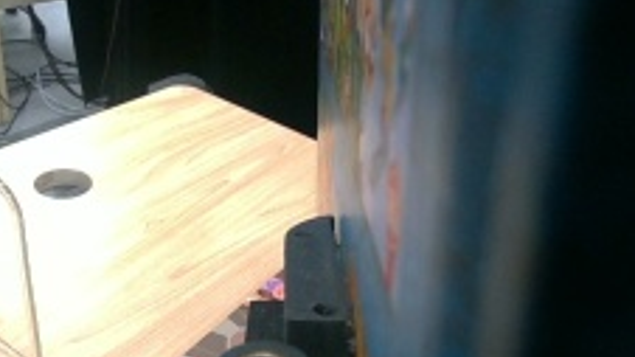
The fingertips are twenty-four centimetres off the table.
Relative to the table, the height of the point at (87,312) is zero centimetres.
